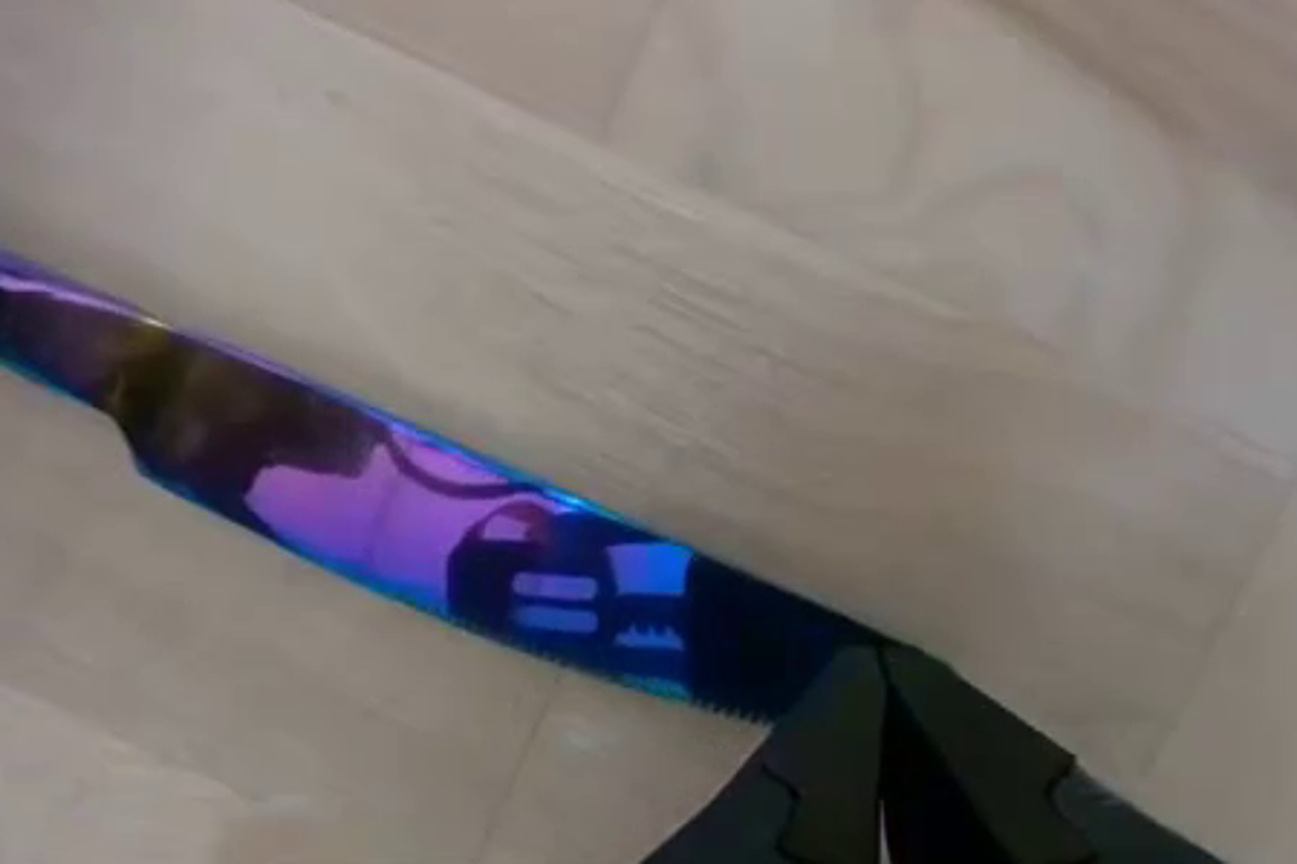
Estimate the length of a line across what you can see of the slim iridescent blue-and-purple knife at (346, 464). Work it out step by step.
Physical span: about 1.9 cm
Edges: (306, 556), (371, 408)
Span in the image = sqrt((371 - 306)^2 + (556 - 408)^2) = 162 px
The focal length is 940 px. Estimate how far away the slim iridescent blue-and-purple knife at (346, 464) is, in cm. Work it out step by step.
Distance from the camera = focal length * physical span / span in the image = 940 * 1.9 / 162 = 11.0 cm
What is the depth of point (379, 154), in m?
0.11
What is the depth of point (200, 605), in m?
0.11
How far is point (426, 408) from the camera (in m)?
0.11
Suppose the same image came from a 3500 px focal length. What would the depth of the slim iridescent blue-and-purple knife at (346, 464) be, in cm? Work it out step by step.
Distance from the camera = focal length * physical span / span in the image = 3500 * 1.9 / 162 = 41.0 cm
